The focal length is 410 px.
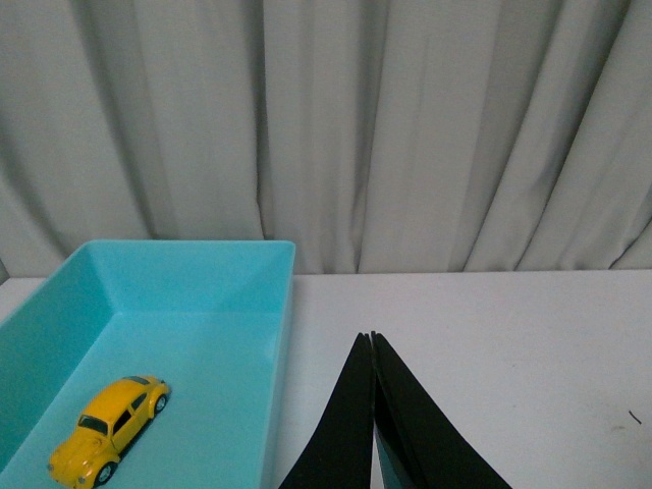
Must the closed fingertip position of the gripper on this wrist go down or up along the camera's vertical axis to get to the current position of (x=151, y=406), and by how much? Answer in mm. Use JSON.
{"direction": "down", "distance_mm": 121}

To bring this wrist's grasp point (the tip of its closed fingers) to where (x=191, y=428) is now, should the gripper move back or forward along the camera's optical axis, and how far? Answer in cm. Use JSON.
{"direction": "forward", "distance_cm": 26.6}

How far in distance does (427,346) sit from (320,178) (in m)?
0.23

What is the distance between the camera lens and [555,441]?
373 mm

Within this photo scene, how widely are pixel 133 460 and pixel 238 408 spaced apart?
0.10 meters

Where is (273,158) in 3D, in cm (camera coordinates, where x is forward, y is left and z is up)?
(46.8, 6.0, 10.6)

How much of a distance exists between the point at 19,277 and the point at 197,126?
0.36 m

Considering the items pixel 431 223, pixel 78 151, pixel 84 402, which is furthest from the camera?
pixel 431 223

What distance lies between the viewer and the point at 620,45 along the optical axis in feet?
1.33

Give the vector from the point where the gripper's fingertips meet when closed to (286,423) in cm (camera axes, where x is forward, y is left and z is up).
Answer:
(27.8, 4.5, -14.1)

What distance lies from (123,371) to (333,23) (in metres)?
0.41

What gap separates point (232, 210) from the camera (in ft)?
1.65

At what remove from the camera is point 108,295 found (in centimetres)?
48.6

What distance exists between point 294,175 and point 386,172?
0.354 feet

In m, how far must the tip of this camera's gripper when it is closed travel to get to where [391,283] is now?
0.47

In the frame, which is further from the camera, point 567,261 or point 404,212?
point 567,261

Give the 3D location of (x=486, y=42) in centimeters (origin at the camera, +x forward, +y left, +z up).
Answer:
(40.0, -15.9, 20.6)

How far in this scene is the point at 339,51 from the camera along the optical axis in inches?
16.13

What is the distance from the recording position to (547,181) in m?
0.51

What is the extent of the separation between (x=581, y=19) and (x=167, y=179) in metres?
0.47

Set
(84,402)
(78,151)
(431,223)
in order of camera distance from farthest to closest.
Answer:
(431,223), (78,151), (84,402)

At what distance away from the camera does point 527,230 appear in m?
0.55

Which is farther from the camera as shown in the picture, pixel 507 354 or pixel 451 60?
pixel 507 354

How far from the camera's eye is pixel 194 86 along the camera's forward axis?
1.367ft

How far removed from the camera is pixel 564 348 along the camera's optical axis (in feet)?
1.53

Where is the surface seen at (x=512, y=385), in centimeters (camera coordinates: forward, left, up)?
(42.7, -19.8, -14.3)

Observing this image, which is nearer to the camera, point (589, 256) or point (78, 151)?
point (78, 151)
